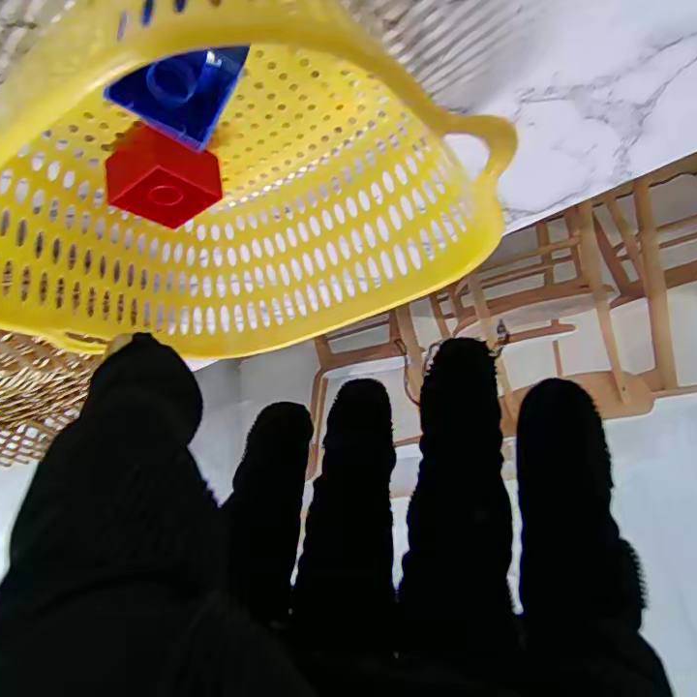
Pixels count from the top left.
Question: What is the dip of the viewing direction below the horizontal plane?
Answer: approx. 17°

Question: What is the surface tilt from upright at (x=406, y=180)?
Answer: approx. 23°

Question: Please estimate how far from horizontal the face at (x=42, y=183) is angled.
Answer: approx. 52°

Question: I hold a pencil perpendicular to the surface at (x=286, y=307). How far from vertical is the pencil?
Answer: approx. 73°

